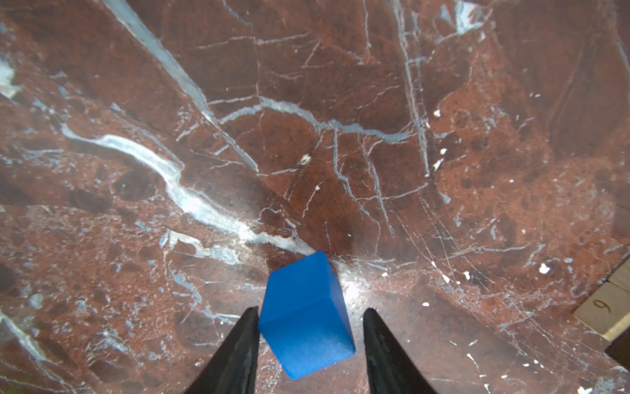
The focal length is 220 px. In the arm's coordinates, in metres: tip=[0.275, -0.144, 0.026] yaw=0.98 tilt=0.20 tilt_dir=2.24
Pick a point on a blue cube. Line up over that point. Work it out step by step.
Blue cube: pixel (303, 323)
Where the gripper would land: (312, 324)
Error right in the picture ≈ -0.004 m
Error up in the picture ≈ 0.009 m
Picture right, in the arm's axes = (cos(yaw), sin(yaw)) = (cos(0.98), sin(0.98)) = (0.557, 0.830)
Picture up, in the arm's axes = (-sin(yaw), cos(yaw)) = (-0.830, 0.557)
Move = error right · picture right + error up · picture up = -0.004 · (0.557, 0.830) + 0.009 · (-0.830, 0.557) = (-0.010, 0.002) m
Goal = tip + move = (0.275, -0.144) + (-0.010, 0.002) = (0.265, -0.142) m
Distance to move = √((-0.010)² + 0.002²) = 0.010 m
Lined up to begin with (within 0.02 m)? 0.010 < 0.02, so yes
